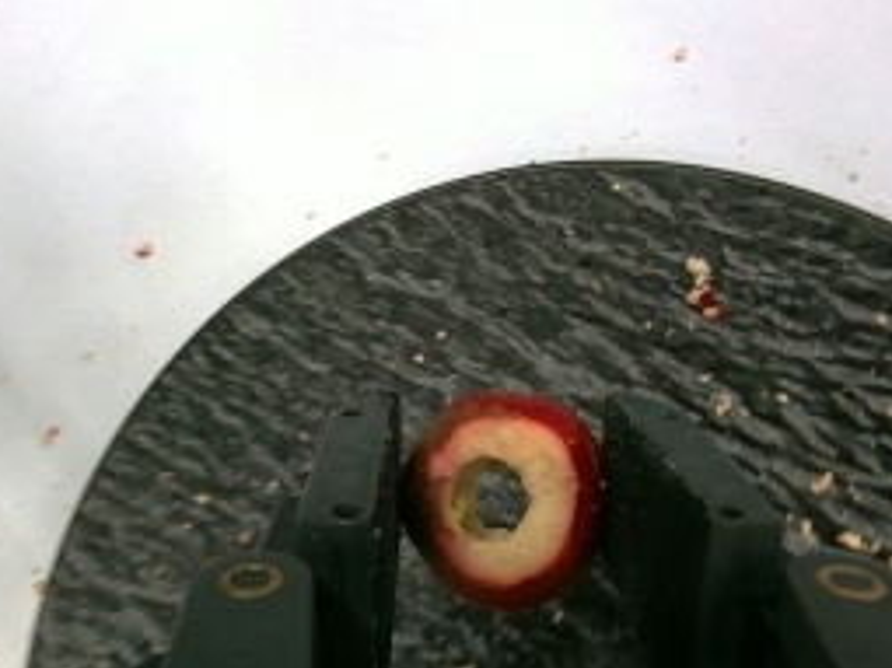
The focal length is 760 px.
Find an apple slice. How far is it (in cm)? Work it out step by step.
Location: (505, 568)
Edge pixels: (501, 393), (501, 606)
Apparent size = 606 - 393 = 213 px
Physical size ≈ 2.9 cm
Depth = focal length * physical size / apparent size = 760 * 2.9 / 213 = 10.3 cm
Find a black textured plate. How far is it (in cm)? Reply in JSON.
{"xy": [883, 375], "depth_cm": 13.3}
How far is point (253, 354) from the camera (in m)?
0.163
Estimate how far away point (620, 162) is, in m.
0.149
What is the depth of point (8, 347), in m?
0.207
